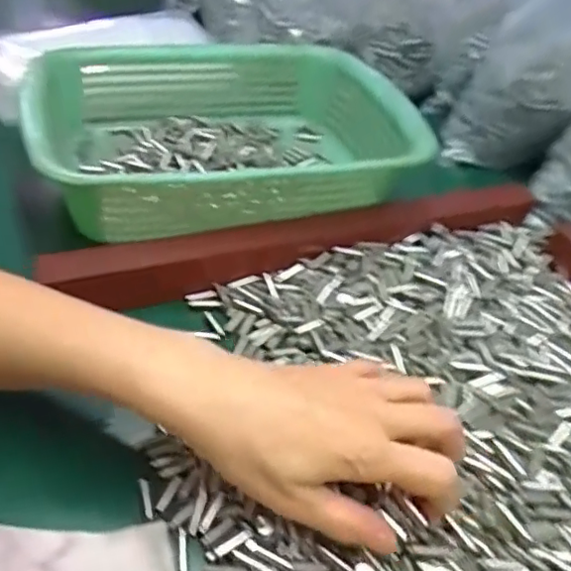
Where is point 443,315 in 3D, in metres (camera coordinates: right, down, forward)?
(0.107, 0.021, 0.406)

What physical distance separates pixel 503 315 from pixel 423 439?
0.18 meters

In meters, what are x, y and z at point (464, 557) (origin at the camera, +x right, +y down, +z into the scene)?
(0.085, 0.131, 0.283)

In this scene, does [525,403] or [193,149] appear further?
[193,149]

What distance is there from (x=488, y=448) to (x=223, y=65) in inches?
15.79

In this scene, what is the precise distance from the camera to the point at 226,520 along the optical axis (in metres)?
0.28

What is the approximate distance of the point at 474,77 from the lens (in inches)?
23.27

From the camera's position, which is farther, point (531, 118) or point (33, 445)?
point (531, 118)

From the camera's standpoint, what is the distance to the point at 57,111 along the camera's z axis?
1.624ft

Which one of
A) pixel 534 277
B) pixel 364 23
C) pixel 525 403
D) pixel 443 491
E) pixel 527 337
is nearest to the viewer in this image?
pixel 443 491

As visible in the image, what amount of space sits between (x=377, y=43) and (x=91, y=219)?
358mm

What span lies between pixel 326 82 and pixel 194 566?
45.9 cm

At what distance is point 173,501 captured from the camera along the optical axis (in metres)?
0.29

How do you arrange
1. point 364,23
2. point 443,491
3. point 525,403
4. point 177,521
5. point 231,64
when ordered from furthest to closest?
point 364,23 > point 231,64 > point 525,403 > point 177,521 > point 443,491

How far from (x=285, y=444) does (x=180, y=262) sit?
0.544ft

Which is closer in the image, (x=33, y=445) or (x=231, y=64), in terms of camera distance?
(x=33, y=445)

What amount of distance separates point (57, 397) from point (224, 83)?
1.185ft

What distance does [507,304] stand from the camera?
1.384 feet

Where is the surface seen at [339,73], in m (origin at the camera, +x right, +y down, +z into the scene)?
(0.051, -0.205, 0.569)

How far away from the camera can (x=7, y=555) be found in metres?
0.25

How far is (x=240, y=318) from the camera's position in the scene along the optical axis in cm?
38.8

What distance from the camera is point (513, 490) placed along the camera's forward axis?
0.31 metres

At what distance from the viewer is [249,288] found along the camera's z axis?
403 mm
